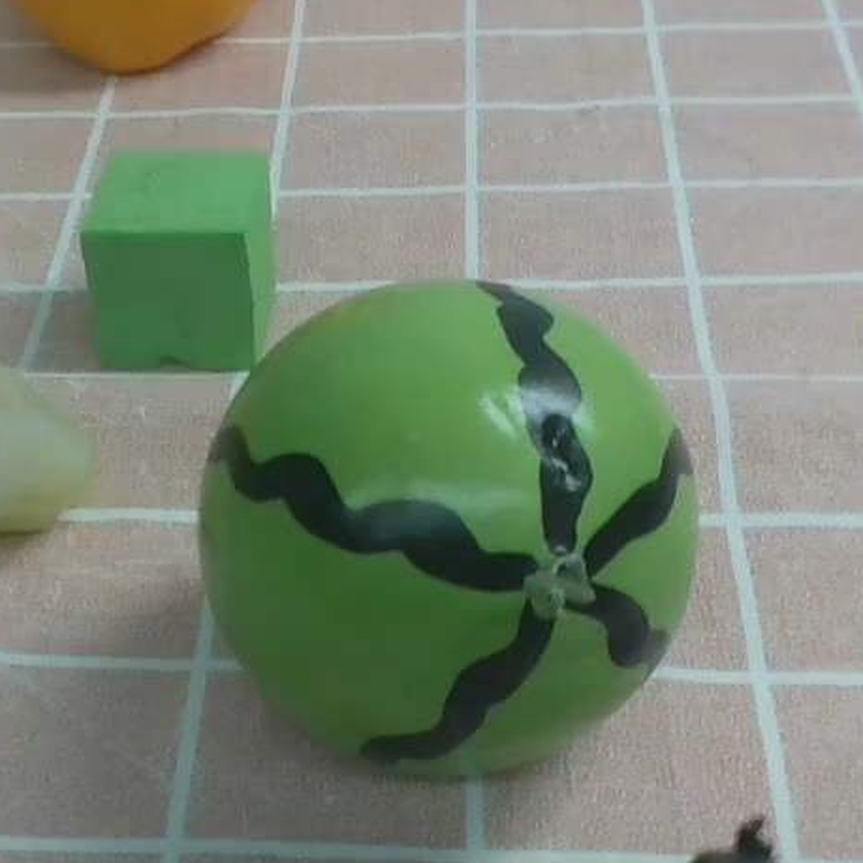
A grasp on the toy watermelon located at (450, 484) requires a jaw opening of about 0.072 meters.
